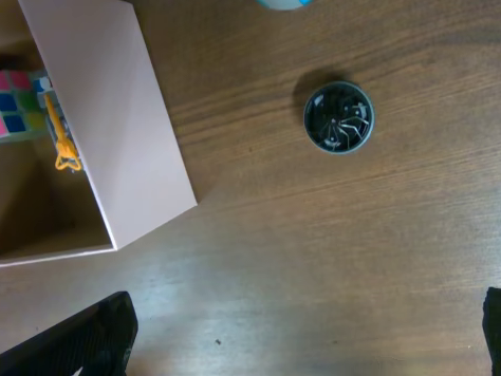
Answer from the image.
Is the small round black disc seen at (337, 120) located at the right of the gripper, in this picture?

yes

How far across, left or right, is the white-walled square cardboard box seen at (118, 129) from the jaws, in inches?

Roughly 5.8 inches to the left for the white-walled square cardboard box seen at (118, 129).

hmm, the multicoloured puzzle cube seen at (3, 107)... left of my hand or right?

Confirmed: left.

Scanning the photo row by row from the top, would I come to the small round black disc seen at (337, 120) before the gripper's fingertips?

Yes.

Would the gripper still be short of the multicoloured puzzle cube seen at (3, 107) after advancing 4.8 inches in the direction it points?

yes

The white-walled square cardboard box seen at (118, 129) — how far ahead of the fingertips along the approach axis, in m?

0.193 meters from the fingertips.

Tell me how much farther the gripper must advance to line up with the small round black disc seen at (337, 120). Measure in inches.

That'd be 7.0 inches.

